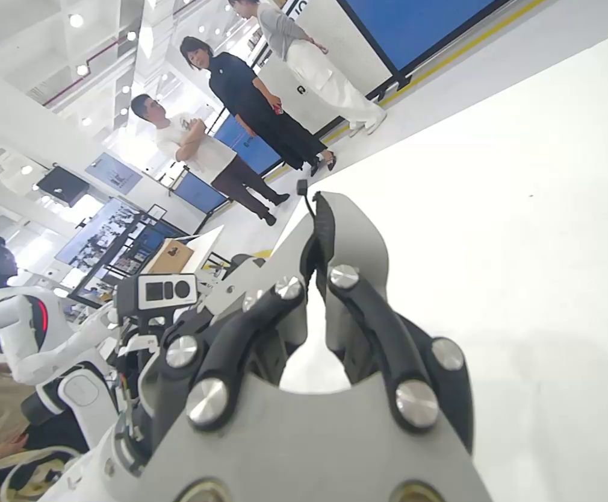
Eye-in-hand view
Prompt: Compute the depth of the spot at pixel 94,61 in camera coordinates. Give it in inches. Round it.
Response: 162 in

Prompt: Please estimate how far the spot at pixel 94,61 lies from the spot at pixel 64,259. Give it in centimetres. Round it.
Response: 307 cm

